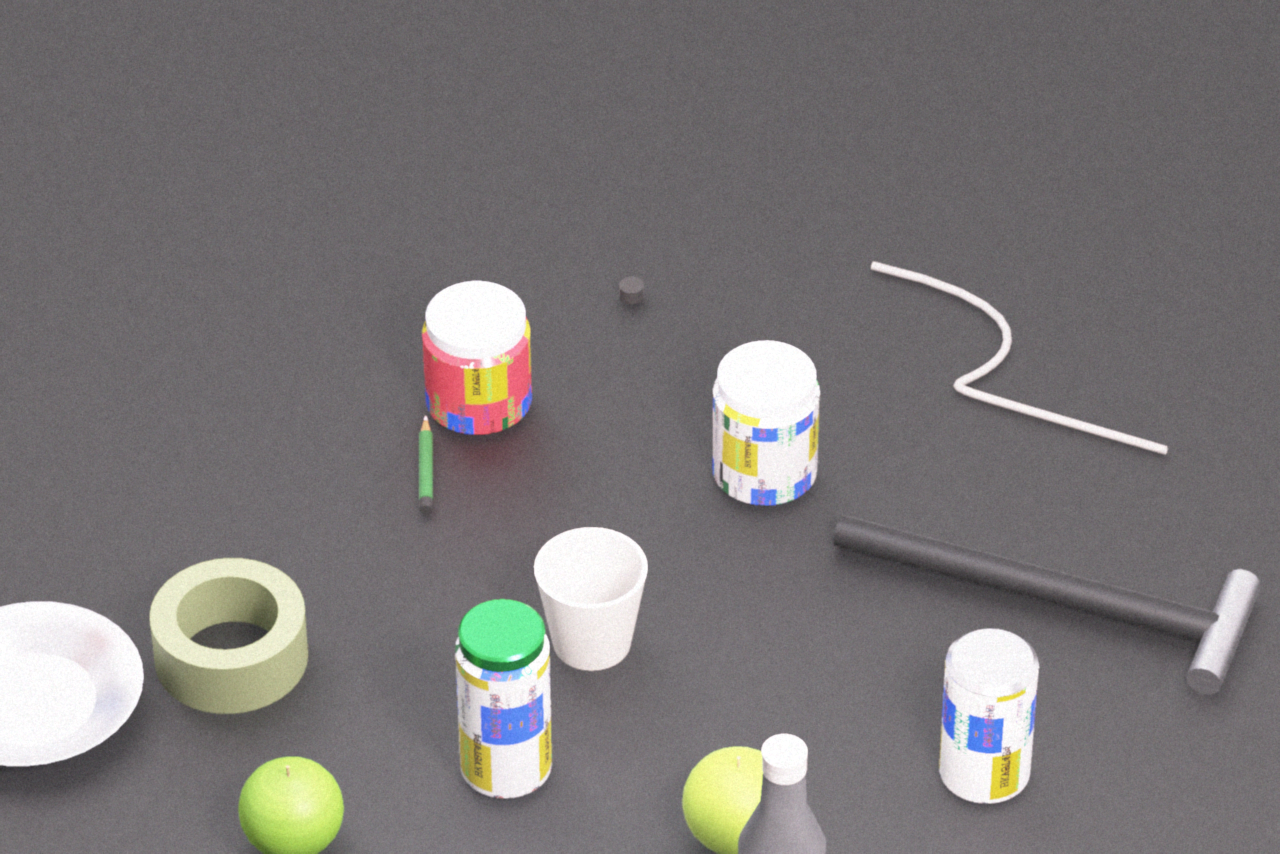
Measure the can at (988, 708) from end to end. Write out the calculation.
Physical size ~ 13.2 cm
Endpoints: (981, 802), (994, 629)
Apparent size = sqrt((994 - 981)**2 + (802 - 629)**2) = 173 px
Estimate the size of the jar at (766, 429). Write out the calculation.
Physical size ~ 12.6 cm
Endpoints: (766, 341), (766, 504)
Apparent size = 504 - 341 = 163 px
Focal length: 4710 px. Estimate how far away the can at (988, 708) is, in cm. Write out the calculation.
Depth = focal length * physical size / apparent size = 4710 * 13.2 / 173 = 359.4 cm
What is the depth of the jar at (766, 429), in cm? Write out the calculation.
Depth = focal length * physical size / apparent size = 4710 * 12.6 / 163 = 364.1 cm
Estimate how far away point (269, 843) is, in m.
3.346
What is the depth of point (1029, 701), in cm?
336.0
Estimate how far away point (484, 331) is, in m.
3.648
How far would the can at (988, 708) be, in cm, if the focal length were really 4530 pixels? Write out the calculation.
Depth = focal length * physical size / apparent size = 4530 * 13.2 / 173 = 345.6 cm
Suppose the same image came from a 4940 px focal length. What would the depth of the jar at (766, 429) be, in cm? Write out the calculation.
Depth = focal length * physical size / apparent size = 4940 * 12.6 / 163 = 381.9 cm
